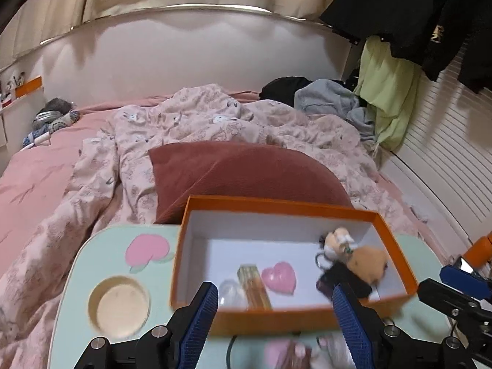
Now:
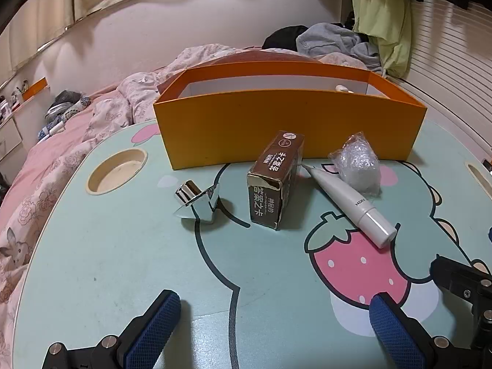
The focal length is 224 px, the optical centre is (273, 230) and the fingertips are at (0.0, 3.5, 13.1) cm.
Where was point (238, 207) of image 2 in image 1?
out of view
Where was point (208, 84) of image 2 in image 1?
[211, 216]
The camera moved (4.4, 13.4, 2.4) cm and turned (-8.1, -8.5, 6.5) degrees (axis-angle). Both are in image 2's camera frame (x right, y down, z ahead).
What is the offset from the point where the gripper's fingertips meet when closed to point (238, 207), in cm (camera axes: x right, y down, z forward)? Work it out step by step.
In image 1: out of view, so can't triangulate
Estimated depth ~ 15.7 cm
Right of the camera = (x - centre x) * depth / focal length = (238 - 273) * 15.7 / 224 = -2.5 cm
Down from the camera = (y - centre y) * depth / focal length = (207 - 230) * 15.7 / 224 = -1.6 cm
Offset = (right, down, depth) - fingertips = (-2.5, -1.6, 15.7) - (0.0, 3.5, 13.1) = (-2.5, -5.1, 2.6) cm
Is that point where the fingertips would close? no
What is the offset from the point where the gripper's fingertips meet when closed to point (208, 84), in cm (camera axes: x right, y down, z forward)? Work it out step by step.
In image 1: (211, 216)
Lens distortion: too large to triangulate
Estimated depth ~ 22.6 cm
Right of the camera ~ -8.0 cm
Down from the camera ~ -18.0 cm
Offset = (right, down, depth) - fingertips = (-8.0, -18.0, 22.6) - (0.0, 3.5, 13.1) = (-8.0, -21.5, 9.5) cm
Is that point where the fingertips would close? no
